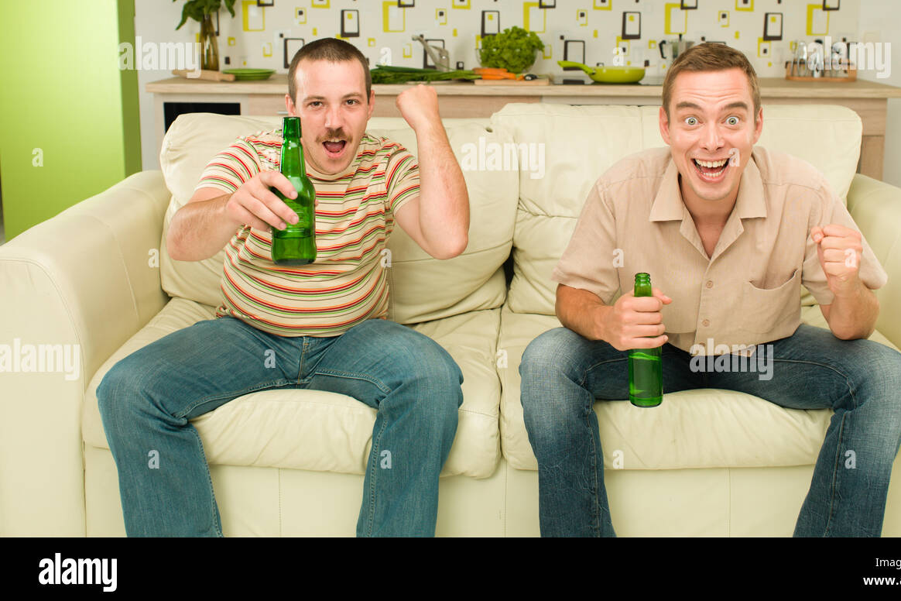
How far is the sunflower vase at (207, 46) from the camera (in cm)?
453.5
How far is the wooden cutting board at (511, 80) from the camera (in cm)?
413.7
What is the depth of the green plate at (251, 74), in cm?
433.2
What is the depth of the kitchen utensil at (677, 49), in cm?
463.7
